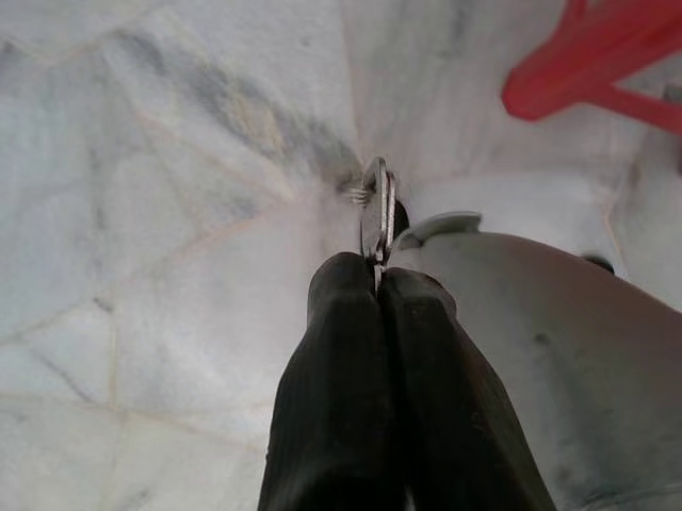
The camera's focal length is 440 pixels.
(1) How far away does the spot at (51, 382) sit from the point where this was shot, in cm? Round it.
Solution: 65 cm
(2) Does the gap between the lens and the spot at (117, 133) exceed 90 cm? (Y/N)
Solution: N
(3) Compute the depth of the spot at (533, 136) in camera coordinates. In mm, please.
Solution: 613 mm
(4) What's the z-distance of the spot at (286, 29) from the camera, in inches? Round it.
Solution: 24 in
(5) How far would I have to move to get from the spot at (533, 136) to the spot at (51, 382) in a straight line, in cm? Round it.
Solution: 80 cm
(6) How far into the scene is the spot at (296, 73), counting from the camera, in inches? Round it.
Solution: 24 in
